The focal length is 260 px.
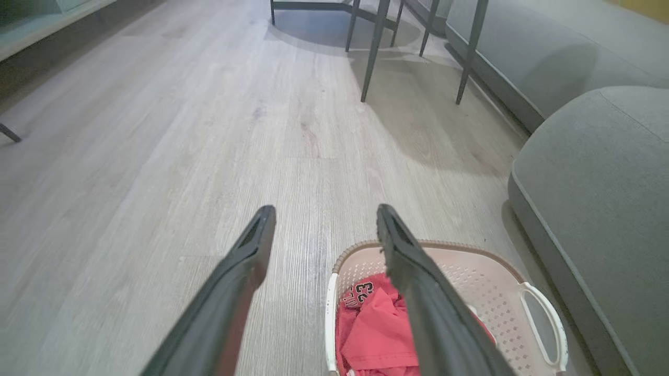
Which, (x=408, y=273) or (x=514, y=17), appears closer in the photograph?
(x=408, y=273)

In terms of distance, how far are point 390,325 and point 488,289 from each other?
175 millimetres

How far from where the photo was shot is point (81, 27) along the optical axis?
4.199 ft

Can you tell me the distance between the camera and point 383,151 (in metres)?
0.776

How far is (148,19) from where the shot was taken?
4.541 feet

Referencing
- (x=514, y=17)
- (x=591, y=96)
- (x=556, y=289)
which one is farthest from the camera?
(x=514, y=17)

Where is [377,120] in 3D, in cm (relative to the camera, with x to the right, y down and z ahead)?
(15.2, -19.8, 87.6)

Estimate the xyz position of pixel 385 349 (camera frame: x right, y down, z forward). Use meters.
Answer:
(0.079, 0.255, 0.372)

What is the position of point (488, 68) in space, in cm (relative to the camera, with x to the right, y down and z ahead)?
(63.4, -44.9, 102.1)

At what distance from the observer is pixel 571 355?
42.8cm

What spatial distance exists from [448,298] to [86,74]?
1.430 metres

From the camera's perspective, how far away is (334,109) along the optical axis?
91.0cm

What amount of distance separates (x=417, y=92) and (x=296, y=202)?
28.19 inches

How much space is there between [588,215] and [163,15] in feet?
6.573

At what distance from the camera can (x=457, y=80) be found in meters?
1.127

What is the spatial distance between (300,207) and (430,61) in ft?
3.461

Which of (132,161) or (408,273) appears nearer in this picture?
(408,273)

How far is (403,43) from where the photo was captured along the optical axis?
1.375 m

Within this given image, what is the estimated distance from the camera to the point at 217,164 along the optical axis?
696 mm

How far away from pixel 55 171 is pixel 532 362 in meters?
1.088

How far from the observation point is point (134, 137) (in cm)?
74.9

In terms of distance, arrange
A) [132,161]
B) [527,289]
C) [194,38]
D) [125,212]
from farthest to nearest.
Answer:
[194,38] > [132,161] > [125,212] > [527,289]
